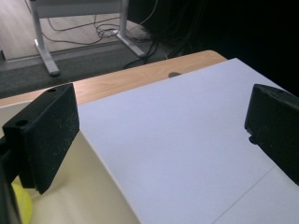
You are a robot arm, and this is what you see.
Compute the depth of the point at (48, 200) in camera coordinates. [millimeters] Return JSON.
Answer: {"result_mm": 266}
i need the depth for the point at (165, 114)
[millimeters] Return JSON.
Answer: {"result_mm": 423}
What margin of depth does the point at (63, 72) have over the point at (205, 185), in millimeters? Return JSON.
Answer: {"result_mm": 1208}
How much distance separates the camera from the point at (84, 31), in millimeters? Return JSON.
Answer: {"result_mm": 2067}
